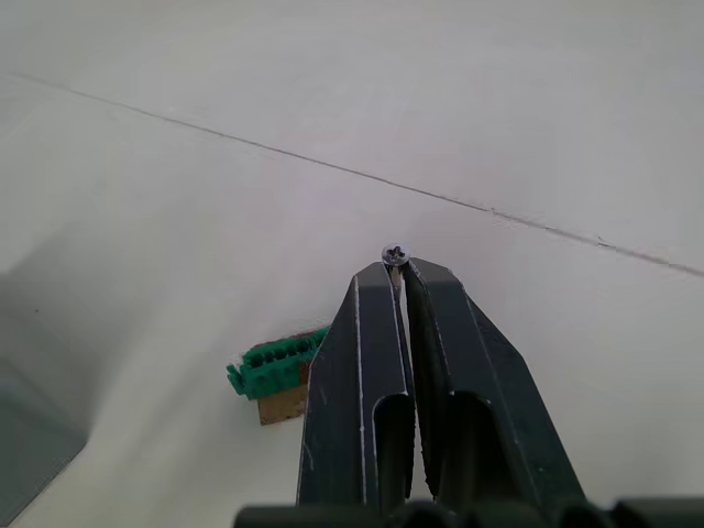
Prompt: How far off is the small screw at (394, 254) from the point at (345, 164)?
Response: 12.1 cm

Prompt: I wonder if the point at (209, 323) is further away from the camera than the small screw at (394, 254).
Response: yes

Prompt: Let me know how far beyond the point at (90, 375) the point at (369, 172) sits along the viewing direction.
Response: 6.3 cm

Prompt: quick q: the point at (524, 382) under 10 cm from the cam?
Response: yes

Prompt: Depth estimate for the point at (88, 419), please.
Response: 13.9 cm

Prompt: Compared with the point at (345, 164), is the point at (252, 321) closer to the camera?
Response: yes

